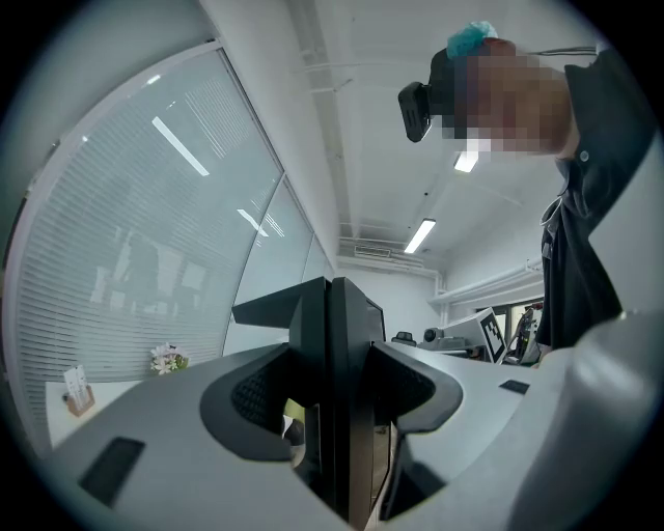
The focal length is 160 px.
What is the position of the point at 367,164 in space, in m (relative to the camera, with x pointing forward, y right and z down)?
(2.092, 0.529, -1.544)

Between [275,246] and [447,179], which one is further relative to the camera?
[447,179]

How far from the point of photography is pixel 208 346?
2.405 feet

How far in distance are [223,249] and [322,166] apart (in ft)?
6.39

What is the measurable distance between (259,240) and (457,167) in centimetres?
199.8

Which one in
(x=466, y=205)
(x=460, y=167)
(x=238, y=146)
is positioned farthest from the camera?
(x=466, y=205)

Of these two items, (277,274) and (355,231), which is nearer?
(277,274)

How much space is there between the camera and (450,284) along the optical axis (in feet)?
11.13

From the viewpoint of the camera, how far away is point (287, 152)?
1.22 meters

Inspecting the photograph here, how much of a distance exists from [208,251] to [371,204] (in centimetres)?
288.2

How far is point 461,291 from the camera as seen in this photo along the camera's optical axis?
99.25 inches

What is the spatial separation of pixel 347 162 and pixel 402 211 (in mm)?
1496

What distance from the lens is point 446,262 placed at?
3622mm

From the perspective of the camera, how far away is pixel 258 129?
0.84 meters

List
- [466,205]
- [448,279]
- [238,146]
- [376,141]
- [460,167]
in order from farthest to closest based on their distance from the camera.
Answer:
[448,279], [466,205], [376,141], [460,167], [238,146]

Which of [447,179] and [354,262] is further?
[354,262]

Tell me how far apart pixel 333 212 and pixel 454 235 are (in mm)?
2689

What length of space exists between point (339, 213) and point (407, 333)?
9.842 ft

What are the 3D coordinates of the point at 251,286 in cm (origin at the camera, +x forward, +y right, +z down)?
(110.3, -61.5, 15.6)

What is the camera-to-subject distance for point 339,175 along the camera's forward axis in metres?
2.48

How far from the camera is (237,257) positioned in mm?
939

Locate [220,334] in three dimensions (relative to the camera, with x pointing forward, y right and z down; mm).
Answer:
(829, -718, 437)

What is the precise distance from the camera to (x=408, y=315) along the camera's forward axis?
376.2 centimetres
